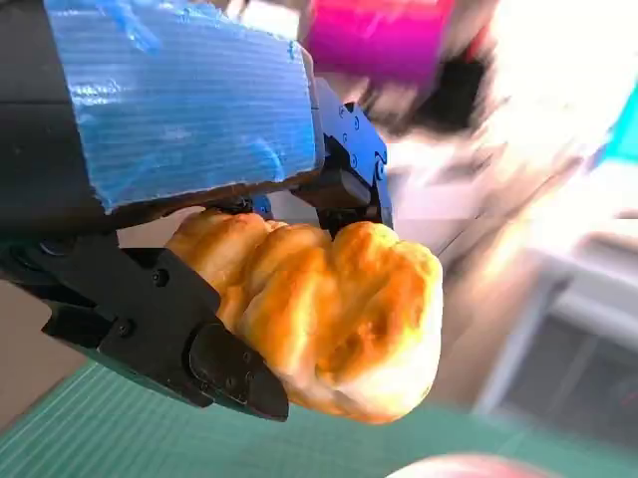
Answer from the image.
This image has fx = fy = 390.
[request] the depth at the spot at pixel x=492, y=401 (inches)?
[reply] I'd estimate 39.4 in.
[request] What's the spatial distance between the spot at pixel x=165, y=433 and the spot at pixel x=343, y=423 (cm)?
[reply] Just about 14.2 cm.
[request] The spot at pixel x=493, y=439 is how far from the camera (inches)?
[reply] Close to 13.6 in.
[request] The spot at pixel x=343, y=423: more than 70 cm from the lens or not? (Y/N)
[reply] N
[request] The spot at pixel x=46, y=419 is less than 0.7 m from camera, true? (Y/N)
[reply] Y
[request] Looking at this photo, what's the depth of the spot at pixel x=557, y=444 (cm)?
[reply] The depth is 35.4 cm.
